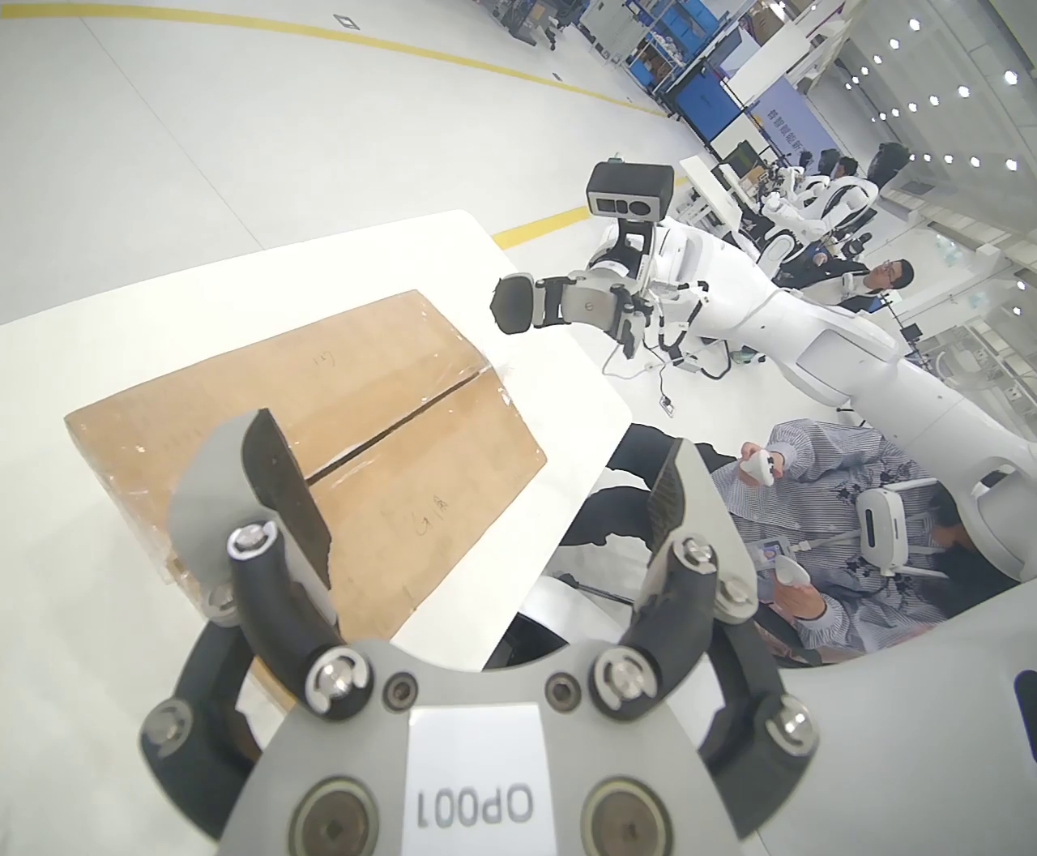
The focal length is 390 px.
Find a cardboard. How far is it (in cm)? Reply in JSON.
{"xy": [386, 366], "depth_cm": 35.6}
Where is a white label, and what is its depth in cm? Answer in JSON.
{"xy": [476, 789], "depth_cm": 4.8}
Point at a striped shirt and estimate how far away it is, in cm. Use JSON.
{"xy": [872, 610], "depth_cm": 67.4}
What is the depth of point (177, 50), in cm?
133.6
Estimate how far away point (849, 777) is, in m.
0.315
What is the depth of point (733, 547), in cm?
8.9
